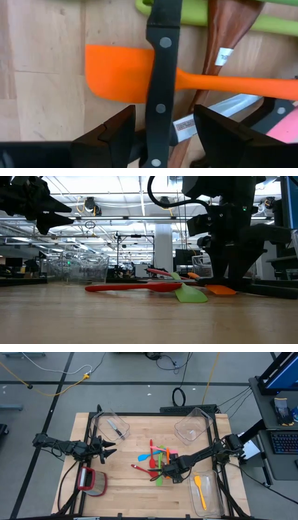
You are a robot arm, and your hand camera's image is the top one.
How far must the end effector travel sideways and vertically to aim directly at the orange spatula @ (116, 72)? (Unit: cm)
left by 3.3; up by 2.8
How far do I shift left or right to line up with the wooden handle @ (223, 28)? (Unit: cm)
right by 3.8
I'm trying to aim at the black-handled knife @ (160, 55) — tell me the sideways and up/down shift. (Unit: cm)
left by 0.4; up by 4.1
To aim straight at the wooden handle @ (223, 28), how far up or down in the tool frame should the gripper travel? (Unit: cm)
up by 5.6
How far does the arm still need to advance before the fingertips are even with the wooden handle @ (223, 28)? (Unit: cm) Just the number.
0.9
